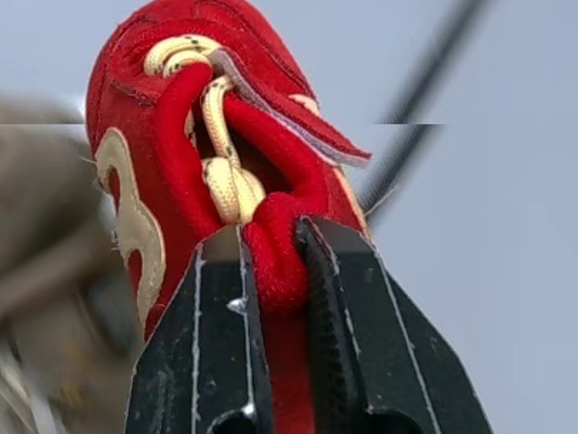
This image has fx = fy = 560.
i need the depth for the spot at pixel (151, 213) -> 0.113 meters
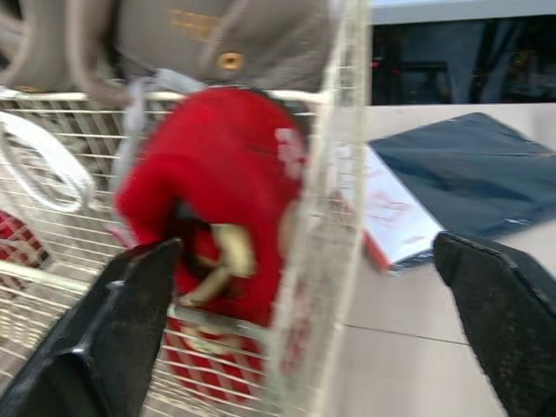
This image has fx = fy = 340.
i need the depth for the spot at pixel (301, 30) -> 0.115 meters
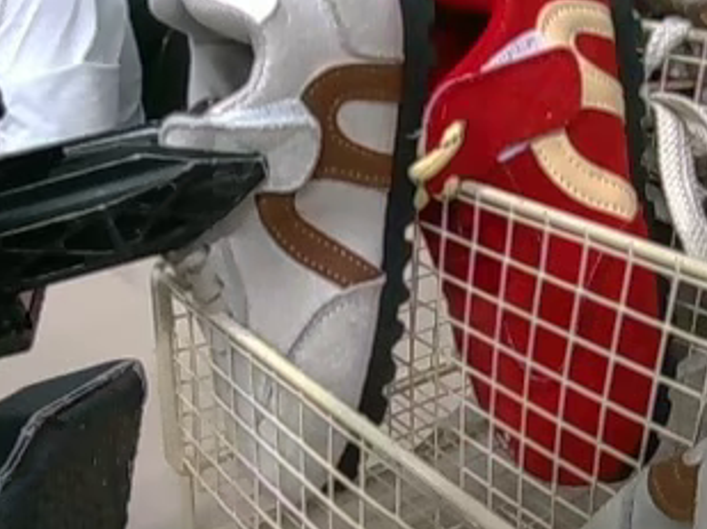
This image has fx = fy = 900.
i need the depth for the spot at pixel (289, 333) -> 0.244 meters
